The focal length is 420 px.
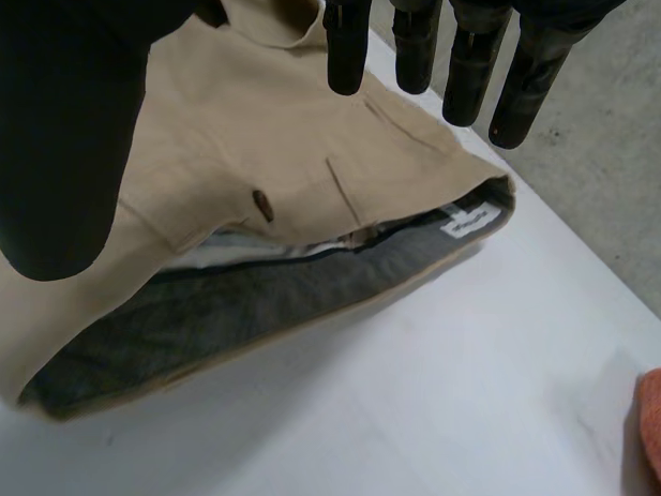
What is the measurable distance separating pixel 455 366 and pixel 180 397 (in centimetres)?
16.9

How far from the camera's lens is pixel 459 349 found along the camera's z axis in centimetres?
27.4

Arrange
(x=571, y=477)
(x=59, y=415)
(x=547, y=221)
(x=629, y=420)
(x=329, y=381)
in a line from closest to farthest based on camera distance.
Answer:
(x=59, y=415)
(x=329, y=381)
(x=571, y=477)
(x=629, y=420)
(x=547, y=221)

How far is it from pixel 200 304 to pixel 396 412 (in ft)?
0.364

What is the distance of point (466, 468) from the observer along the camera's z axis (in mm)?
215

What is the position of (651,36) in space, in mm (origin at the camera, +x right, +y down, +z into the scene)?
(396, -260, 512)

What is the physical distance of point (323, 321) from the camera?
0.218 metres

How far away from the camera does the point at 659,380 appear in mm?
362

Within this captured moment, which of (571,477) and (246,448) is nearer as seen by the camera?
(246,448)

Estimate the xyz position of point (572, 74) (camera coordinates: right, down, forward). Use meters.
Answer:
(0.331, -0.238, 0.569)

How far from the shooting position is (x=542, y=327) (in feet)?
1.175

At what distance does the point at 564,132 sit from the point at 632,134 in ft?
0.266

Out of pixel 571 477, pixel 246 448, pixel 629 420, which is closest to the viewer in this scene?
pixel 246 448

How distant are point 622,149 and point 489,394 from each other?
18.61 inches

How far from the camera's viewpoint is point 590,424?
0.303m

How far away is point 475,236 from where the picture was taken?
320 millimetres

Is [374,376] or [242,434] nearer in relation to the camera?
[242,434]

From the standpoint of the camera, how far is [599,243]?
603mm

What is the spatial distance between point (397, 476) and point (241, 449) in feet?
0.249

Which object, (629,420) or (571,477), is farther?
(629,420)

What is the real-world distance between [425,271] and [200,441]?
17.1cm

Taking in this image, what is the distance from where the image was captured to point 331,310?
0.721 ft

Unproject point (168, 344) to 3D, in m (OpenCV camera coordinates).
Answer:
(-0.064, 0.038, 0.166)
